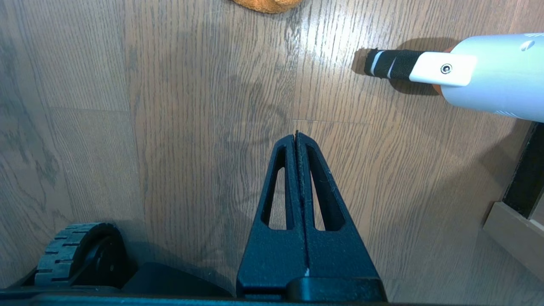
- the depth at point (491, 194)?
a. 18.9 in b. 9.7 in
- a
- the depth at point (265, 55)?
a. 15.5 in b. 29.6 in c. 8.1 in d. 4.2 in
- a
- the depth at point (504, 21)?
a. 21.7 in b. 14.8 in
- b
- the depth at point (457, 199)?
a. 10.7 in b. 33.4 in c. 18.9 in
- c
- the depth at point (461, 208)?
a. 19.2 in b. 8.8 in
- a
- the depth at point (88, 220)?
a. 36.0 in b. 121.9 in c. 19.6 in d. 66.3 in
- c
